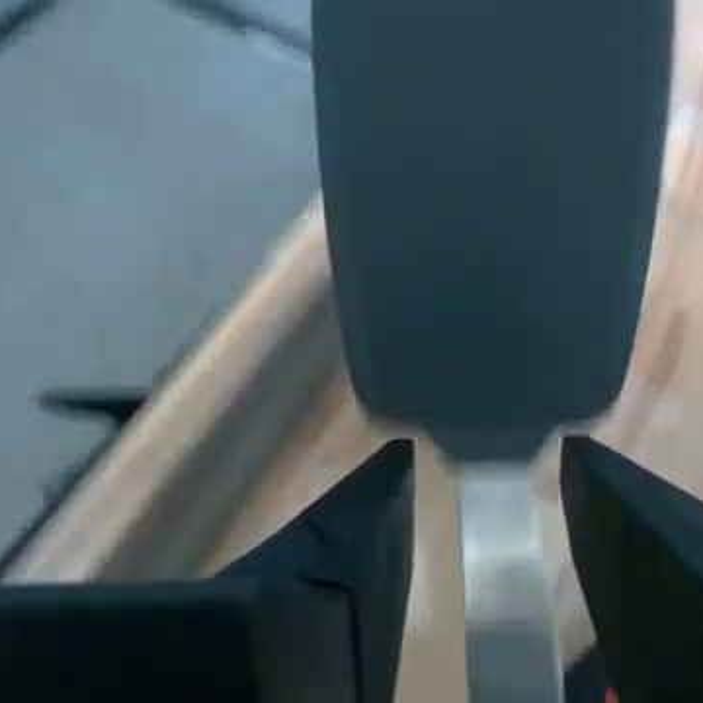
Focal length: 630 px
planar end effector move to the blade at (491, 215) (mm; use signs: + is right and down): [0, -40]
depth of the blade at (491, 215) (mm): 120
